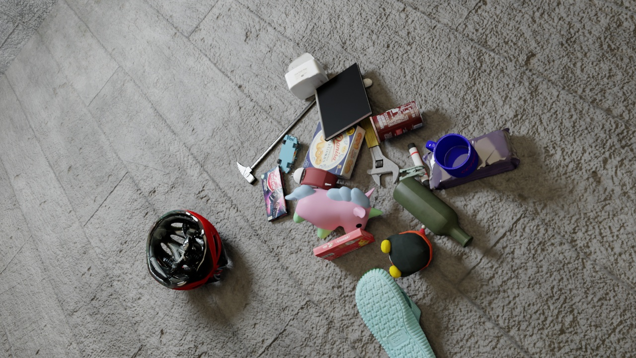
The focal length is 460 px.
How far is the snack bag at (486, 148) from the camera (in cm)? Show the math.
Opposite edges: (429, 183), (518, 158)
Actual size ≈ 21.7 cm
Size in pixels = √((518 − 429)² + (183 − 158)²) = 92 px
Distance = focal length × actual size / size in pixels = 460 × 21.7 / 92 = 108.5 cm
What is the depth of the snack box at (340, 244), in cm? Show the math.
Opposite edges: (315, 256), (369, 232)
Actual size ≈ 14.5 cm
Size in pixels = √((369 − 315)² + (256 − 232)²) = 59 px
Distance = focal length × actual size / size in pixels = 460 × 14.5 / 59 = 113.1 cm
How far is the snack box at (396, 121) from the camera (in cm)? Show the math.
Opposite edges: (374, 130), (421, 113)
Actual size ≈ 12.7 cm
Size in pixels = √((421 − 374)² + (130 − 113)²) = 50 px
Distance = focal length × actual size / size in pixels = 460 × 12.7 / 50 = 116.8 cm
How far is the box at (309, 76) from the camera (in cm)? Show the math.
Opposite edges: (290, 90), (319, 63)
Actual size ≈ 11.9 cm
Size in pixels = √((319 − 290)² + (90 − 63)²) = 40 px
Distance = focal length × actual size / size in pixels = 460 × 11.9 / 40 = 136.8 cm
